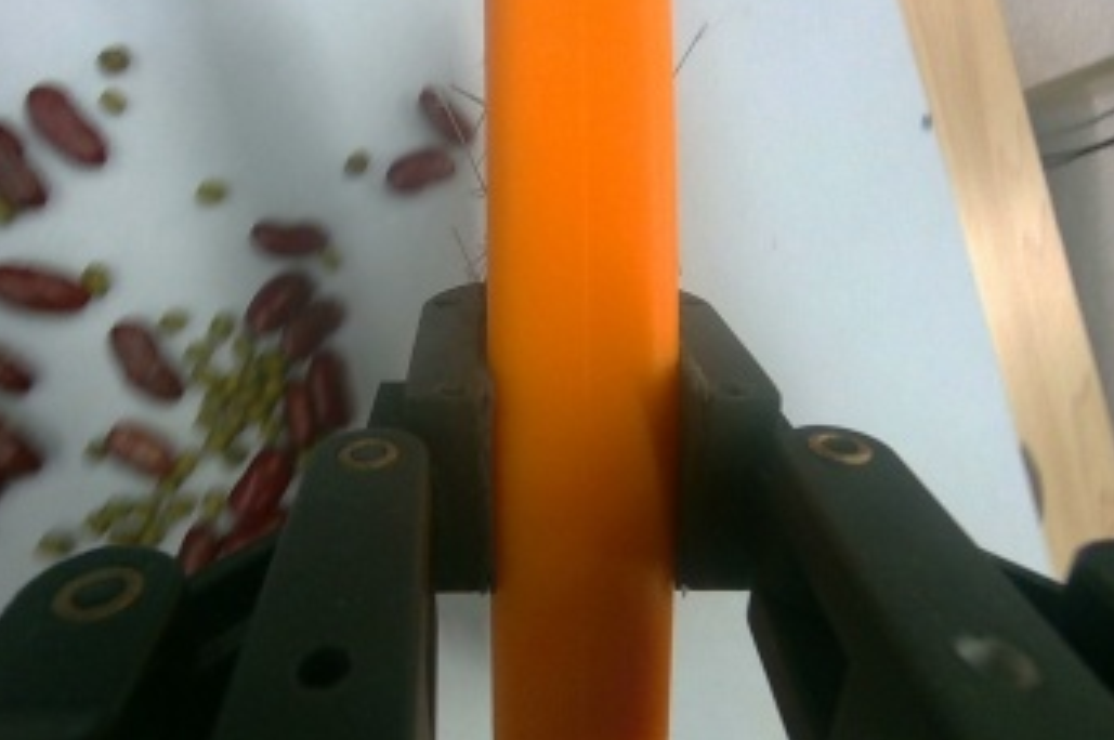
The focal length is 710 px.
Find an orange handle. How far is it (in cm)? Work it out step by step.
Position in the image: (579, 21)
Opposite edges: (488, 353), (677, 353)
Apparent span = 677 - 488 = 189 px
Actual span: about 1.8 cm
Depth = focal length * actual span / apparent span = 710 * 1.8 / 189 = 6.8 cm
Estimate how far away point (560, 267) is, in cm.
6.6
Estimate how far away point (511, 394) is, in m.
0.067
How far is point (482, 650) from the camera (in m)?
0.162
